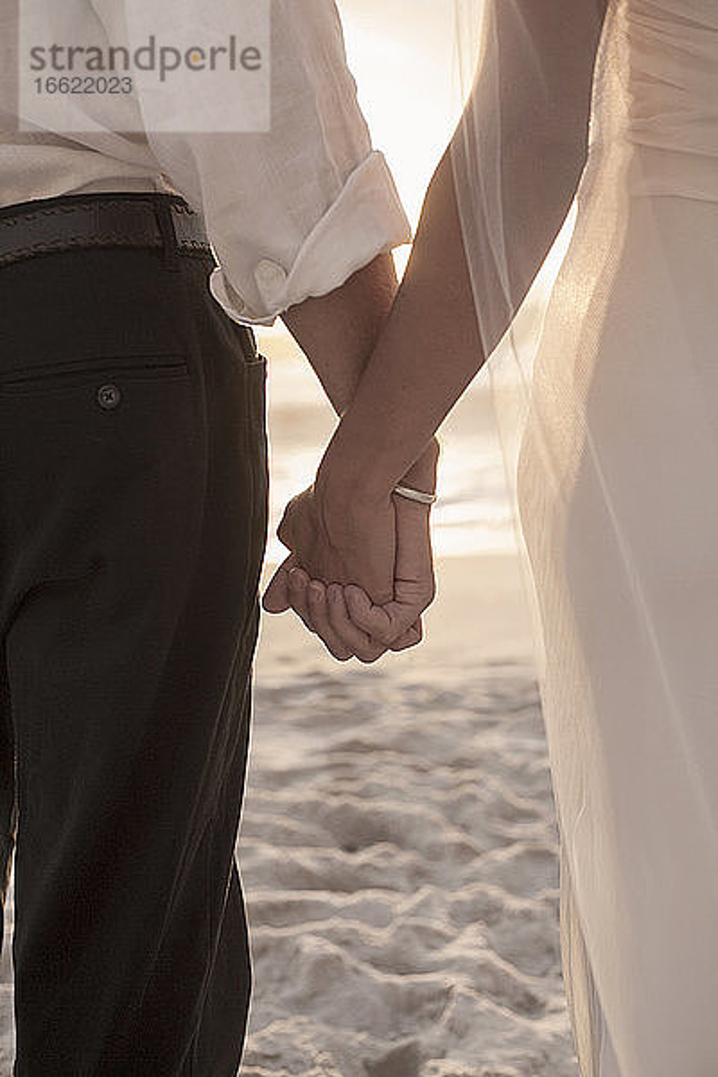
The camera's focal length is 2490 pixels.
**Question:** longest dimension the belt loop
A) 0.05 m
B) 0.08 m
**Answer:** A)

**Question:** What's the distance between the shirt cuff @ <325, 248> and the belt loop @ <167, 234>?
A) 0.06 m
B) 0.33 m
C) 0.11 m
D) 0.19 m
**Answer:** C)

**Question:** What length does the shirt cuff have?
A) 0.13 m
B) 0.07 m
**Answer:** A)

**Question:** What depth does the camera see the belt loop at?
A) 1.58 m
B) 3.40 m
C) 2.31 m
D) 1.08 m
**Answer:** A)

